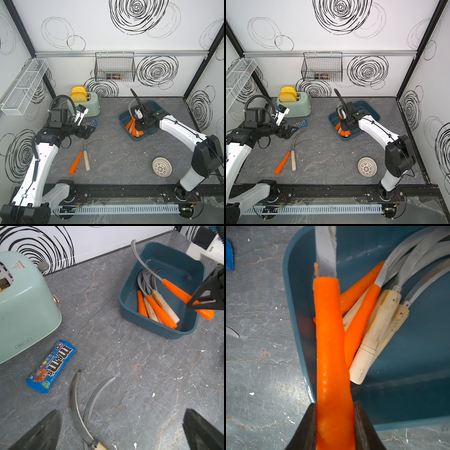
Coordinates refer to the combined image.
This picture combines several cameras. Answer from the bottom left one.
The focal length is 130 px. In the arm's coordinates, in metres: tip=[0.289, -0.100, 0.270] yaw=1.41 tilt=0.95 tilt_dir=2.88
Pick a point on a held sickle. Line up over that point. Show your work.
Held sickle: pixel (175, 292)
Where the gripper would land: (108, 411)
Offset right in the picture ≈ 0.153 m
Offset up in the picture ≈ 0.249 m
Picture right, in the arm's axes = (cos(yaw), sin(yaw)) = (cos(1.41), sin(1.41)) = (0.160, 0.987)
Picture up, in the arm's axes = (-sin(yaw), cos(yaw)) = (-0.987, 0.160)
Move = offset right × picture right + offset up × picture up = 0.153 × (0.160, 0.987) + 0.249 × (-0.987, 0.160) = (-0.221, 0.191) m
New position = tip + move = (0.289, -0.100) + (-0.221, 0.191) = (0.068, 0.091) m
Length of the move = √((-0.221)² + 0.191²) = 0.292 m
Lined up before the move (within 0.02 m)? 0.292 ≥ 0.02, so no
